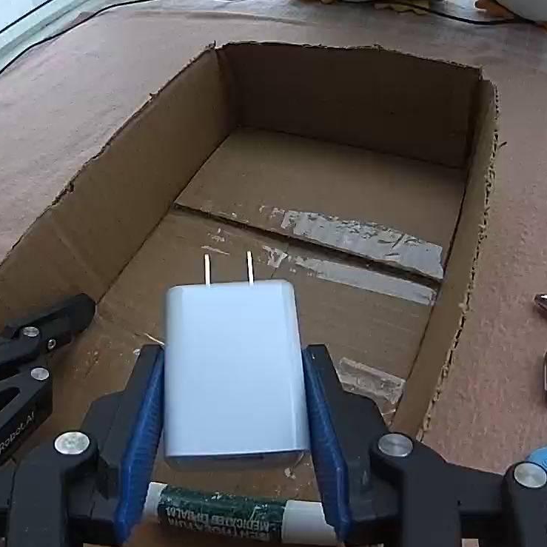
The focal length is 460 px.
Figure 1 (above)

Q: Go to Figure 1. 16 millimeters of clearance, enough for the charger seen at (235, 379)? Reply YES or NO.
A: NO.
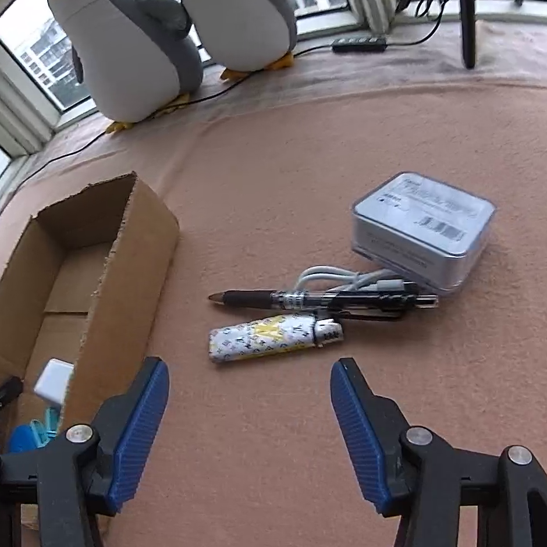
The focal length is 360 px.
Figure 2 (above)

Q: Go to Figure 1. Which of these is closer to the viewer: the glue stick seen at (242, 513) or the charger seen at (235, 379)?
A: The charger.
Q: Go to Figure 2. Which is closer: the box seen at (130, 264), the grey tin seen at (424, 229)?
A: The grey tin.
